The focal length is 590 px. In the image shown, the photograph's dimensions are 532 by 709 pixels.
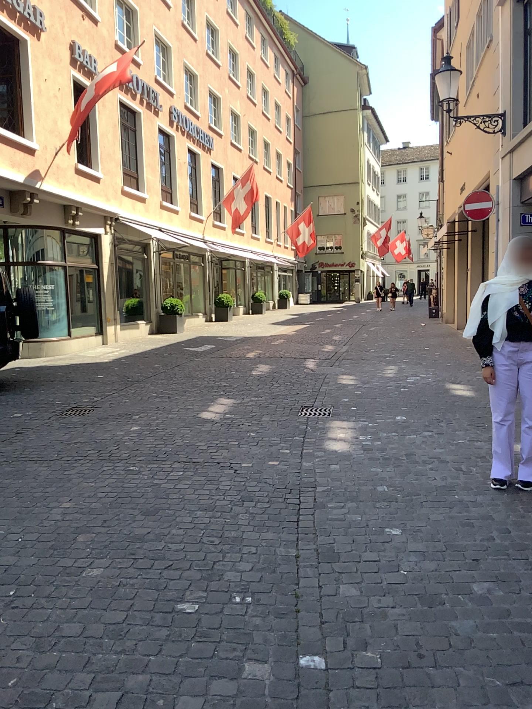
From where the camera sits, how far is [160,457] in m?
4.86

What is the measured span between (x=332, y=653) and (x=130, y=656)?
0.75 meters

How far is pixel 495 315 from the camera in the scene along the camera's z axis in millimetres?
3824

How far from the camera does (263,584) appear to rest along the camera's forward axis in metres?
2.75

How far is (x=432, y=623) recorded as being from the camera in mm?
2391

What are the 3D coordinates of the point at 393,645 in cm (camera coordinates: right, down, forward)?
(48, 111, 225)

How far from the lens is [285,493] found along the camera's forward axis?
3.99m

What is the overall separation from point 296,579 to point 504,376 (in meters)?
1.95

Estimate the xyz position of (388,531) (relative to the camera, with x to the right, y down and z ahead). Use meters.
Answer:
(0.68, 1.01, 3.32)

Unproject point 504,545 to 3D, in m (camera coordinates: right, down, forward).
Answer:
(1.24, 1.01, 3.08)

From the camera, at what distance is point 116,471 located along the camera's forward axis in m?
4.49

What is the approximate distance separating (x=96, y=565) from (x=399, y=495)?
6.41ft

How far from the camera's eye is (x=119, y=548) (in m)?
3.12

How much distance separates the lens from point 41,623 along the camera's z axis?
7.89ft

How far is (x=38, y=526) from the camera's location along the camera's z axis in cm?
344

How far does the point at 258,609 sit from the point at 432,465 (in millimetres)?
2325

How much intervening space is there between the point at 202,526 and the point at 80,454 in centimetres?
196
